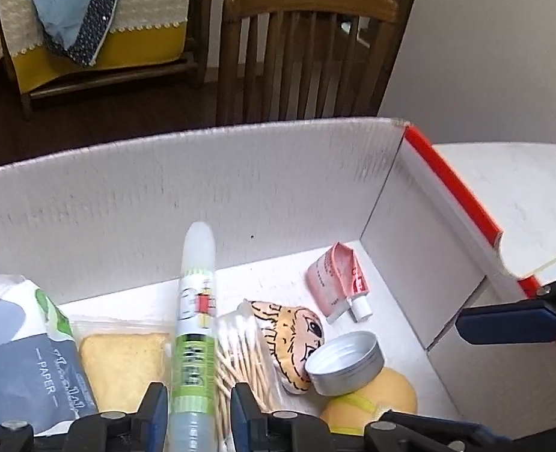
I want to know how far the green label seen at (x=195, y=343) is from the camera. 161 mm
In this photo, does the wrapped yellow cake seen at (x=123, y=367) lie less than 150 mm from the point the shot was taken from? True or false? False
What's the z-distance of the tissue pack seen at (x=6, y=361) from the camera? 159 mm
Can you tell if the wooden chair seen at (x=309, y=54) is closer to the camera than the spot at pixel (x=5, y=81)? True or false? True
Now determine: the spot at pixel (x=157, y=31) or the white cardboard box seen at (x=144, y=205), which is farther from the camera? The spot at pixel (x=157, y=31)
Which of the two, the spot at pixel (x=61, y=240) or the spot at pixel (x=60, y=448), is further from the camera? The spot at pixel (x=61, y=240)
